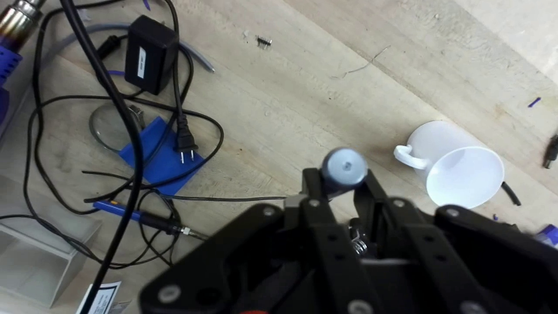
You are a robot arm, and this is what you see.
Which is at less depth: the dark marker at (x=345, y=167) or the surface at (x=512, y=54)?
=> The dark marker at (x=345, y=167).
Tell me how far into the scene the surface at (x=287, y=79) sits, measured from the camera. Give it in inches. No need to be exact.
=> About 14 in.
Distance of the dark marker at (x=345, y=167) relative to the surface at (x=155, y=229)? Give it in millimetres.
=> About 387 mm.
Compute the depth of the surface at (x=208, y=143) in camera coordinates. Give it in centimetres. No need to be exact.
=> About 40 cm.
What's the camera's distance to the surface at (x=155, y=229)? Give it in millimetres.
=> About 462 mm.
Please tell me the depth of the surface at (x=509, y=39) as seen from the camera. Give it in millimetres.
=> About 332 mm.
